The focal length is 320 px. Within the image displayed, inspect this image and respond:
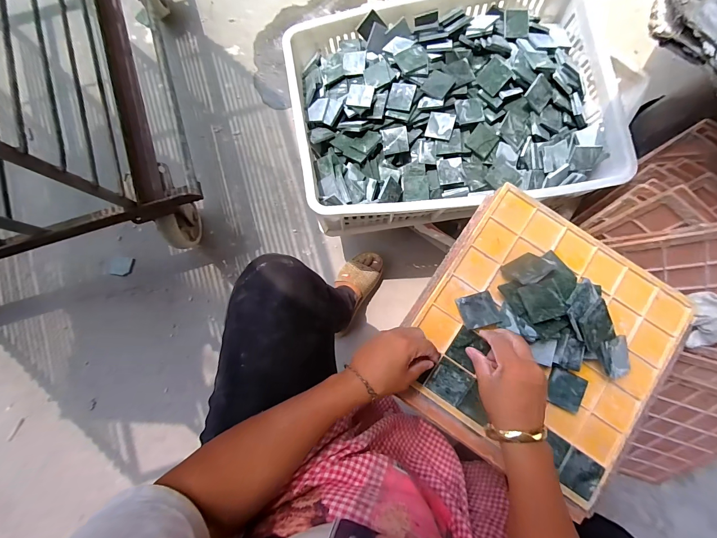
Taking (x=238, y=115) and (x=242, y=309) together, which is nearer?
(x=242, y=309)

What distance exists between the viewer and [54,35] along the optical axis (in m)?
0.443

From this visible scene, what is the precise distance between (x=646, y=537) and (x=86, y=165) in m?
1.306

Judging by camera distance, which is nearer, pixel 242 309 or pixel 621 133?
pixel 242 309

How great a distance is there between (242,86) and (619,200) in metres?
0.856

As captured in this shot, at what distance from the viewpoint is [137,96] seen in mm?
602

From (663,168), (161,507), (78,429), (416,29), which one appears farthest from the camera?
(78,429)

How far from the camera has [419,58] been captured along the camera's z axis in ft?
1.917

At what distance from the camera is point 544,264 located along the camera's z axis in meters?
0.419

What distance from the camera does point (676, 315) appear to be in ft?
1.448

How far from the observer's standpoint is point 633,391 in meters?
0.430

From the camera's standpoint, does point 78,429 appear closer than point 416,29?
No

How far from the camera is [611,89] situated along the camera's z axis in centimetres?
55.4

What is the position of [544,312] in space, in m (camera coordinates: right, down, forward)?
(0.233, 0.055, 0.401)

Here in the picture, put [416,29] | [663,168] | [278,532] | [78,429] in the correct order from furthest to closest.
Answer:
[78,429], [416,29], [663,168], [278,532]

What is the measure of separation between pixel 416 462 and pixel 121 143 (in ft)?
2.376

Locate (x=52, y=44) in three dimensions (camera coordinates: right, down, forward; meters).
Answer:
(-0.416, -0.305, 0.435)

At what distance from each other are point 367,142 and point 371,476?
0.532m

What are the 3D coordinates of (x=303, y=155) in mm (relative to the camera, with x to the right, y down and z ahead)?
(-98, -203, 570)

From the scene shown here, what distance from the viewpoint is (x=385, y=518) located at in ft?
1.114

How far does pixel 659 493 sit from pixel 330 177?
1021 millimetres

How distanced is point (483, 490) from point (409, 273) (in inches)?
18.70

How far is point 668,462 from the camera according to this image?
26.76 inches
